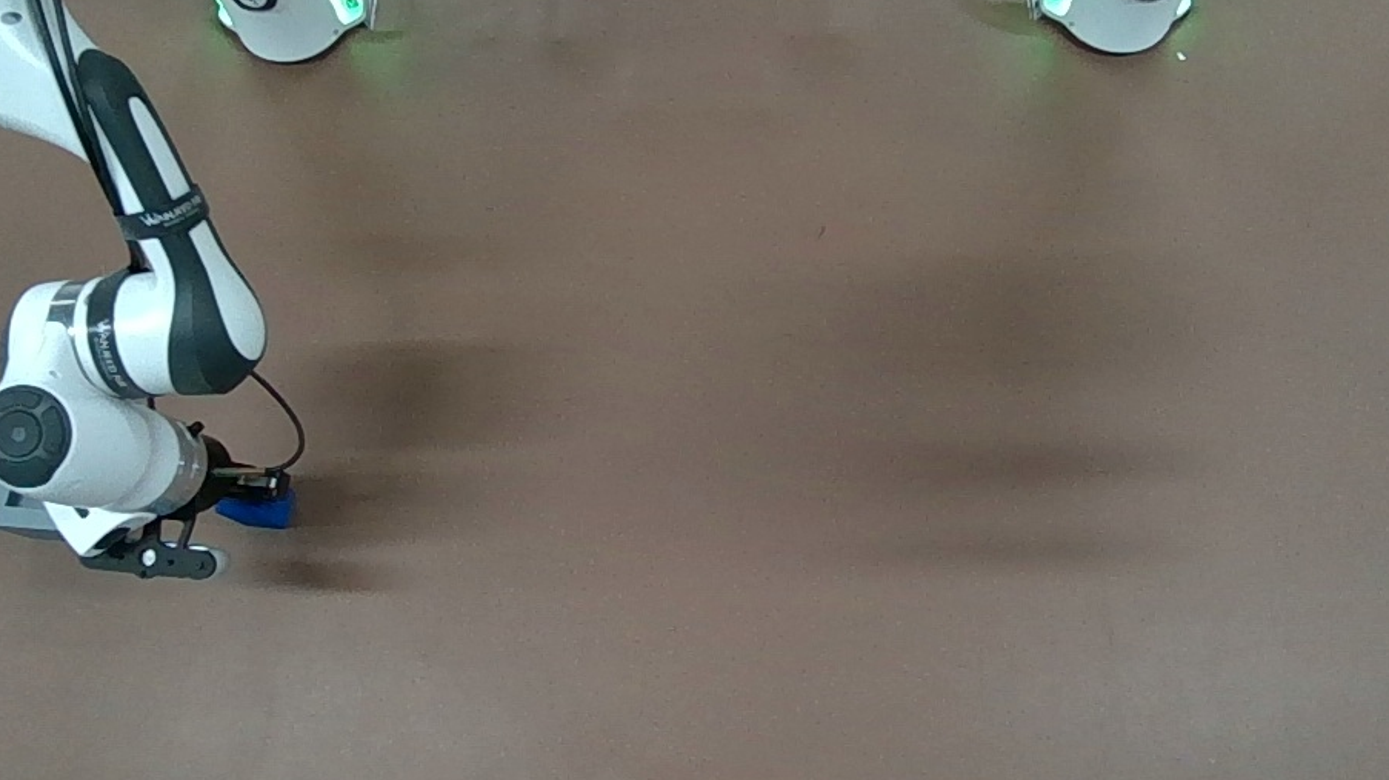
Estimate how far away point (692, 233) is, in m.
1.198
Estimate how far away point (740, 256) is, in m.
1.187
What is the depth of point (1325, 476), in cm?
108.1
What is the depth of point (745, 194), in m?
1.220
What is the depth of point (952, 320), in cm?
115.4
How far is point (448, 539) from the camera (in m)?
1.080
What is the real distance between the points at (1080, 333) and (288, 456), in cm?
89.3
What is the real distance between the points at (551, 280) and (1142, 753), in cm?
79.3
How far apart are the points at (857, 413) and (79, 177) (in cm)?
98.4
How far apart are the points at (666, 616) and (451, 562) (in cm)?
23.5
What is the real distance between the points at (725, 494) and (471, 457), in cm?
28.1
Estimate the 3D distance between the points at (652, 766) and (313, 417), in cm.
52.9
